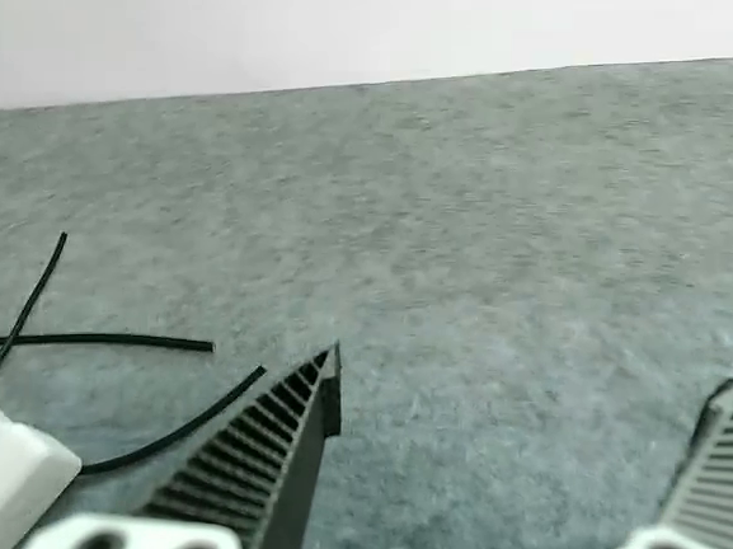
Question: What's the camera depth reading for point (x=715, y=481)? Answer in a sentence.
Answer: The z-distance from the camera to point (x=715, y=481) is 8.5cm.

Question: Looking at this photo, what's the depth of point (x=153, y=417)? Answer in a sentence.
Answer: The distance between the camera and point (x=153, y=417) comes out to 24.2cm.

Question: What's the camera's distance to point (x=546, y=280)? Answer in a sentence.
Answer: Point (x=546, y=280) lies at roughly 28.0cm from the camera.

